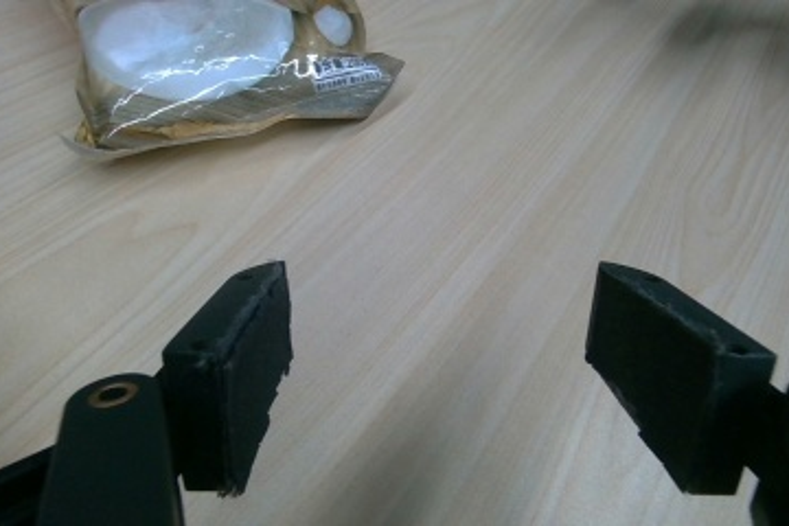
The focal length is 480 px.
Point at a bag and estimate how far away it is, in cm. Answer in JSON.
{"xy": [222, 66], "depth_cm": 19.9}
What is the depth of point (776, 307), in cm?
18.7
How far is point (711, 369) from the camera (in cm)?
6.7
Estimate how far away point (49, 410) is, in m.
0.14
